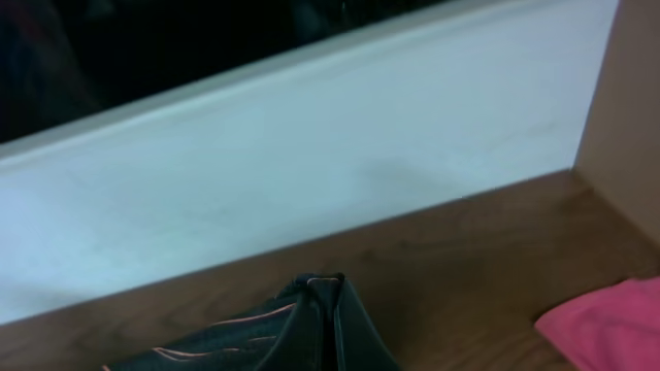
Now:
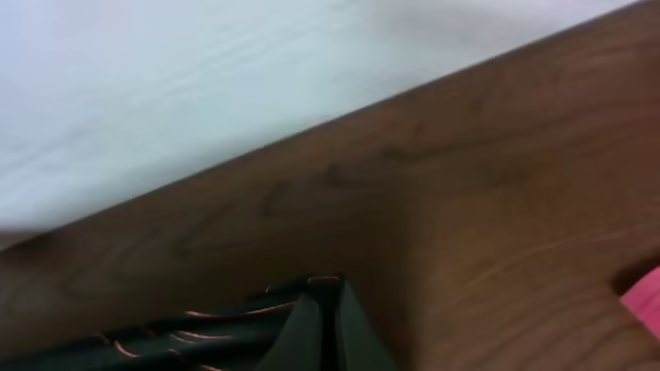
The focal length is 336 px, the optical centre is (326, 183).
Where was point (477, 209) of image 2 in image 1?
[456, 279]
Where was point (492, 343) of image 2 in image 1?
[466, 355]
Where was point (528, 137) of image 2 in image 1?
[484, 241]
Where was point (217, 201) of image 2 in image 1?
[287, 269]
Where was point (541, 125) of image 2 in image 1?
[491, 235]
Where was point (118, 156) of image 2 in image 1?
[235, 230]
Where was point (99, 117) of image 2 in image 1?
[240, 204]
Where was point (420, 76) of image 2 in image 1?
[421, 203]
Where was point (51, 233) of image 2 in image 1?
[155, 285]
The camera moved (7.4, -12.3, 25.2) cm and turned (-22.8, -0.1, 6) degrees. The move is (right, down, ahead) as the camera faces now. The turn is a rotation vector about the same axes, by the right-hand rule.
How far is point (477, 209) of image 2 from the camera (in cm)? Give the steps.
In image 1: (456, 279)
Lens distortion: small
Corrected for the turn = (456, 279) rotated by (22.8, 0.1, -6) degrees = (456, 129)
Shift in y = 129 - 209 = -80 px
Pixels from centre = 129 - 183 = -54 px
Depth = (focal length * move down - pixels from centre * move ahead) / shift = (336 * (-12.3) - (-54) * 25.2) / (-80) = (-4132.8 - (-1360.8)) / (-80) = -2772 / (-80) = 34.6 cm
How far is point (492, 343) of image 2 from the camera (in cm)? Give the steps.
In image 1: (466, 355)
Lens distortion: small
Corrected for the turn = (466, 355) rotated by (22.8, 0.1, -6) degrees = (461, 195)
Shift in y = 195 - 343 = -148 px
Pixels from centre = 195 - 183 = 12 px
Depth = (focal length * move down - pixels from centre * move ahead) / shift = (336 * (-12.3) - 12 * 25.2) / (-148) = (-4132.8 - 302.4) / (-148) = -4435.2 / (-148) = 30.0 cm
